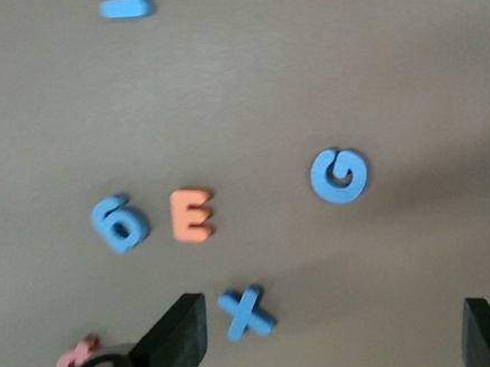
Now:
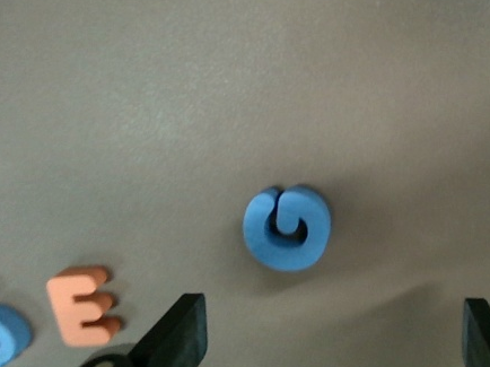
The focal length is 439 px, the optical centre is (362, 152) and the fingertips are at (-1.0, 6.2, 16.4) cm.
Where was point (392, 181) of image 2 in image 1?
[411, 153]
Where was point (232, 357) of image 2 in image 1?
[284, 261]
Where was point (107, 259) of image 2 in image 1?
[213, 183]
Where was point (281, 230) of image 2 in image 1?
[335, 175]
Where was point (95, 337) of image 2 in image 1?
[196, 235]
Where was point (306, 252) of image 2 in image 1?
[349, 191]
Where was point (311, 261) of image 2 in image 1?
[352, 198]
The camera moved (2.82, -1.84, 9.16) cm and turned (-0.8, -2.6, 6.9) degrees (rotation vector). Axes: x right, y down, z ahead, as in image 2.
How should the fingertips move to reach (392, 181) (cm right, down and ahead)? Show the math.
Match in image 1: (411, 153)
Lens distortion: small
With the camera's turn undone = (411, 153) rotated by (0.8, 2.6, -6.9) degrees = (431, 140)
Parallax in y = 140 - 181 = -41 px
Pixels from centre = 140 - 152 = -12 px
Depth = (focal length × move down - pixels from centre × move ahead) / parallax = (439 × (-1.84) - (-12) × 9.16) / (-41) = (-807.76 - (-109.92)) / (-41) = -697.84 / (-41) = 17.0 cm
Right of the camera = (x - centre x) × depth / focal length = (392 - 362) × 17.0 / 439 = 1.2 cm
Down from the camera = (y - centre y) × depth / focal length = (181 - 152) × 17.0 / 439 = 1.1 cm
Offset = (right, down, depth) - fingertips = (1.2, 1.1, 17.0) - (-1.0, 6.2, 16.4) = (2.2, -5.1, 0.6) cm
Between the fingers? no
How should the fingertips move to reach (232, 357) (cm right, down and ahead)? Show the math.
Match in image 1: (284, 261)
Lens distortion: small
With the camera's turn undone = (284, 261) rotated by (0.8, 2.6, -6.9) degrees = (318, 261)
Parallax in y = 261 - 357 = -96 px
Pixels from centre = 261 - 152 = 109 px
Depth = (focal length × move down - pixels from centre × move ahead) / parallax = (439 × (-1.84) - 109 × 9.16) / (-96) = (-807.76 - 998.44) / (-96) = -1806.2 / (-96) = 18.8 cm
Right of the camera = (x - centre x) × depth / focal length = (232 - 362) × 18.8 / 439 = -5.6 cm
Down from the camera = (y - centre y) × depth / focal length = (357 - 152) × 18.8 / 439 = 8.8 cm
Offset = (right, down, depth) - fingertips = (-5.6, 8.8, 18.8) - (-1.0, 6.2, 16.4) = (-4.6, 2.6, 2.4) cm
Between the fingers? no
